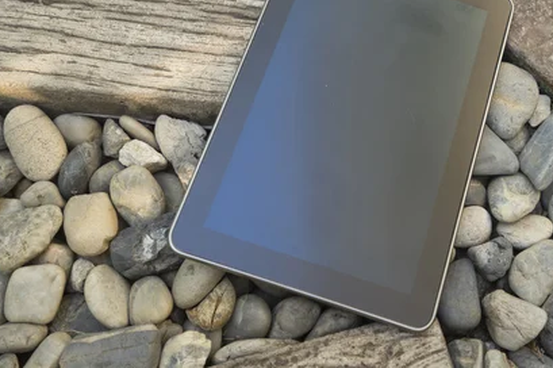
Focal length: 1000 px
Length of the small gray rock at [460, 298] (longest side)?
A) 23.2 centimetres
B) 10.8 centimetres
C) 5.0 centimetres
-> C
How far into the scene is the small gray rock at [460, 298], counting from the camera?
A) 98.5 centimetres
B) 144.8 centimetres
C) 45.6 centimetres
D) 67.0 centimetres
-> D
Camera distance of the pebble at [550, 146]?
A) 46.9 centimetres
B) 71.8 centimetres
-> B
